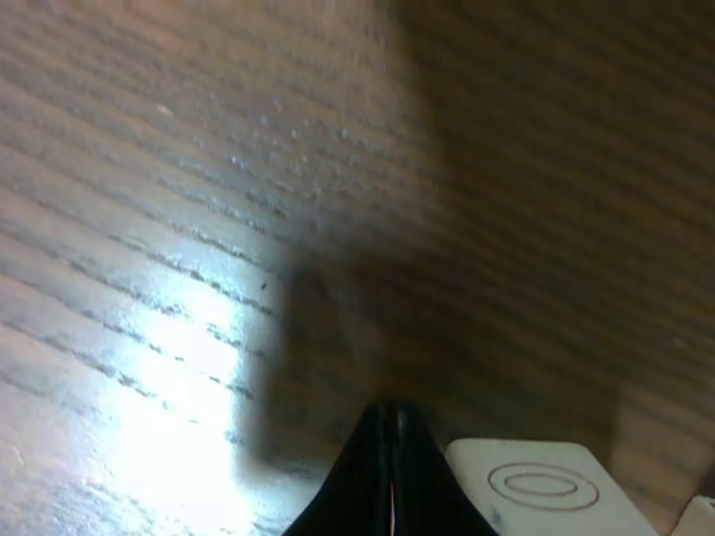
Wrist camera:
camera-to-spot at column 355, row 51 distance: 8.7cm.
the spot at column 294, row 313 distance from viewpoint: 9.6cm.
the spot at column 318, row 183 depth estimate: 9.1cm.
estimated 3D distance, the spot at column 679, row 355 to the spot at column 294, row 313: 7.9cm.
the spot at column 589, row 131 distance to camera: 8.8cm.
the spot at column 435, row 224 camera distance: 9.2cm.
the spot at column 679, row 355 camera depth: 9.5cm.
